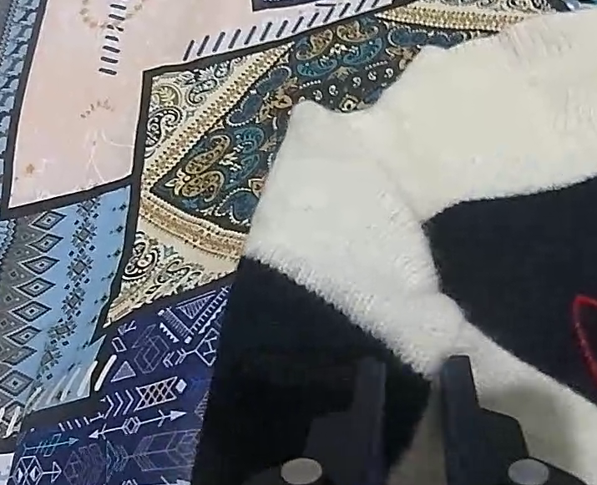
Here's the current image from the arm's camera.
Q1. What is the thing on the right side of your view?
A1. It's a fuzzy knitted garment, probably a sweater, in black and white with a bit of red.

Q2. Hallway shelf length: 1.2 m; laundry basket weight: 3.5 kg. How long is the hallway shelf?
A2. 1.2 m

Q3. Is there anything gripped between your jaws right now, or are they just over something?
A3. I don't appear to have a firm grip on anything; my jaws are over or against the black and white knitted fabric.

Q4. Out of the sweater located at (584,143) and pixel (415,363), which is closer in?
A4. pixel (415,363)

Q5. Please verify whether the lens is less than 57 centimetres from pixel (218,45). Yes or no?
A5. Yes.

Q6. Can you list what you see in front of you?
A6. I see a black and white knitted garment, a patchwork-patterned cloth under it, and my two dark gripper jaws.

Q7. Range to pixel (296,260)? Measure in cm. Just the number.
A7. 13.6

